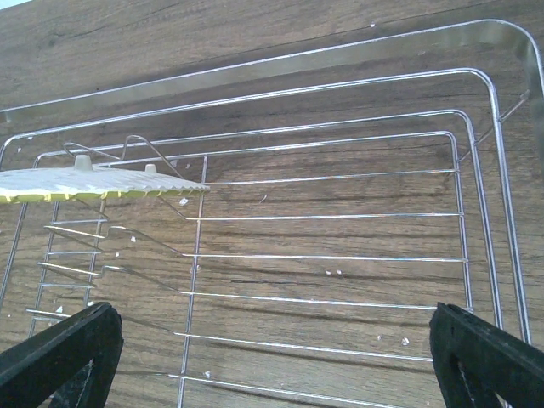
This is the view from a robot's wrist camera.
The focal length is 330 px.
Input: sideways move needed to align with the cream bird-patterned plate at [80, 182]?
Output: left: 3.7 inches
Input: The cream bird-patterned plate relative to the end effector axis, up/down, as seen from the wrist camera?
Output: up: 0.5 inches
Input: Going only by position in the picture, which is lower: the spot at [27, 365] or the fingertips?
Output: the spot at [27, 365]
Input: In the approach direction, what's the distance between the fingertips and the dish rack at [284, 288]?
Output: 5.5 inches
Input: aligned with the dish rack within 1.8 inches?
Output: no
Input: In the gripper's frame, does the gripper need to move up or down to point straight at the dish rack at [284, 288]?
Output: down
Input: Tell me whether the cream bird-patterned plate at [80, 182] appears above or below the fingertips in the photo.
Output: above
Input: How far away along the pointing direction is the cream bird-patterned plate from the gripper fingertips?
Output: 3.0 inches
